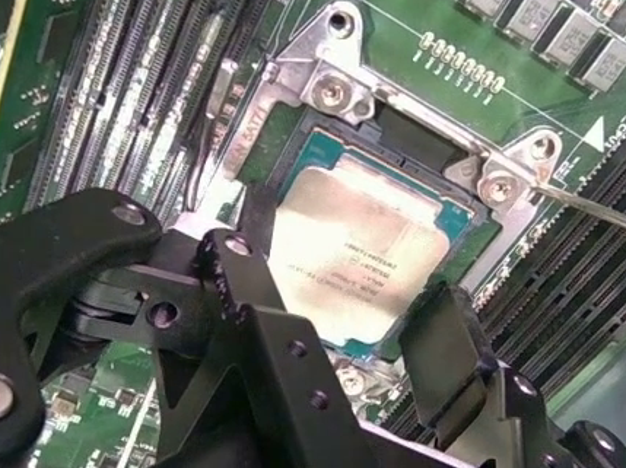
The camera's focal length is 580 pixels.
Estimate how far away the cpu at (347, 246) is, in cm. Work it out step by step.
Physical size ≈ 4.4 cm
Edges: (277, 208), (422, 287)
Apparent size = √((422 - 277)² + (287 - 208)²) = 165 px
Depth = focal length · physical size / apparent size = 580 · 4.4 / 165 = 15.5 cm
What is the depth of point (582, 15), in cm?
12.1
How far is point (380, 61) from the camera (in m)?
0.131
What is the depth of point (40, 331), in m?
0.085
